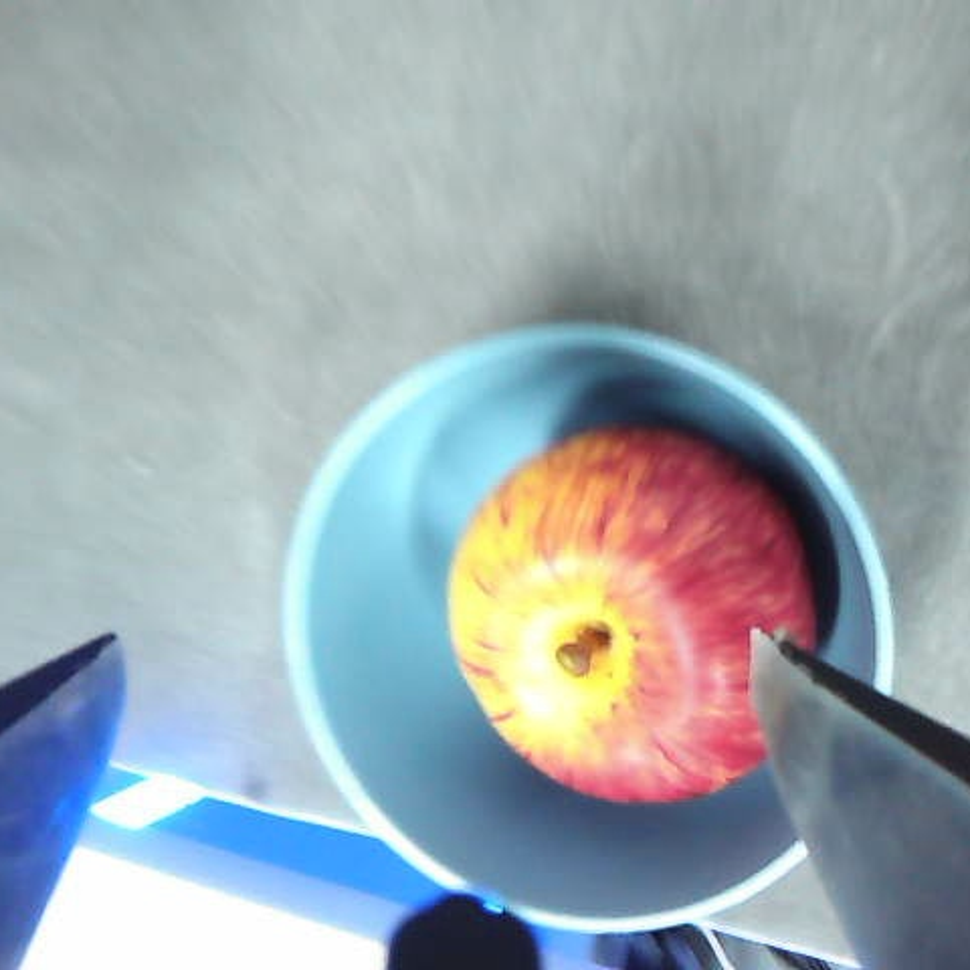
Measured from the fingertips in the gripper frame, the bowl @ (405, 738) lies 1 cm left, 6 cm down and 6 cm forward.
